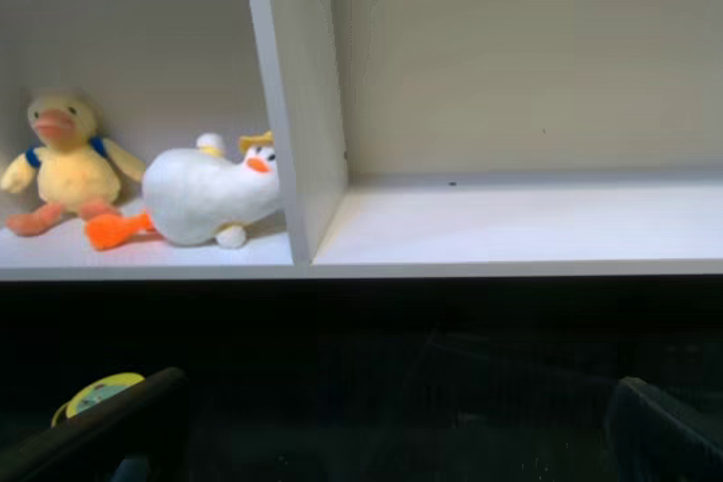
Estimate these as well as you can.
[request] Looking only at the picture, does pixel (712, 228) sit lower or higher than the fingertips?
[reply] higher
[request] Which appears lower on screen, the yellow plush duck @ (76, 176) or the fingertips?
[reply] the fingertips
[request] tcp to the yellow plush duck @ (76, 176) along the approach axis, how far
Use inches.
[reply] 11.9 inches
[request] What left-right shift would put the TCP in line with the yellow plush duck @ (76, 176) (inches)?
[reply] 11.9 inches left
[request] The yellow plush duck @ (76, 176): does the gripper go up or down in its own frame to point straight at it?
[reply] down
